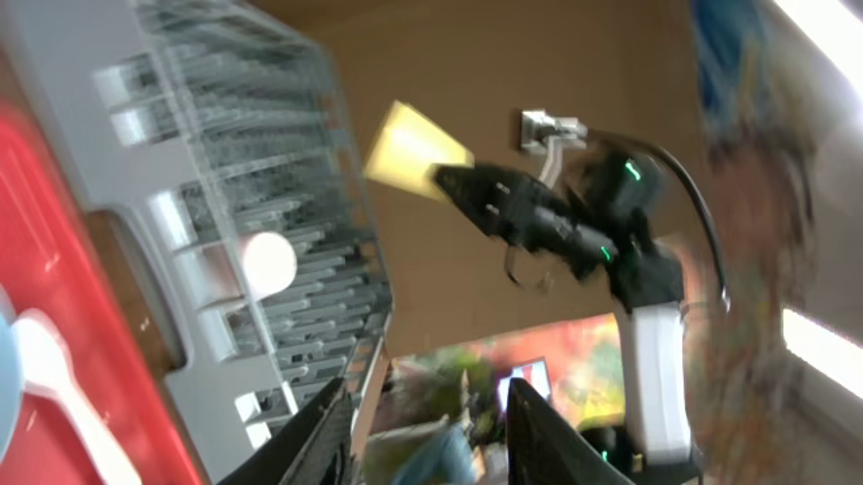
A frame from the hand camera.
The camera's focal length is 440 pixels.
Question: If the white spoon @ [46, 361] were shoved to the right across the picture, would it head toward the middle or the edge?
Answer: The middle.

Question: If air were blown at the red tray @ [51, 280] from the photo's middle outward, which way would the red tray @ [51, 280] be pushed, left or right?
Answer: Left.

